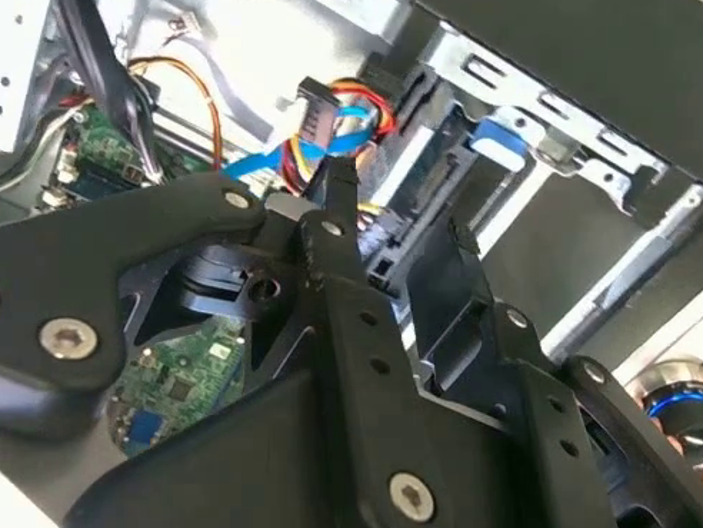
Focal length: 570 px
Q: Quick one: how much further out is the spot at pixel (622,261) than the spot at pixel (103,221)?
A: 10.4 cm
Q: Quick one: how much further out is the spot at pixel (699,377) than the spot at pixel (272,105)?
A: 9.1 cm
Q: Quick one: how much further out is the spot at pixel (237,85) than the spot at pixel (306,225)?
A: 20.9 cm
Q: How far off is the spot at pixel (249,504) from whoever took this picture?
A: 6.1 cm
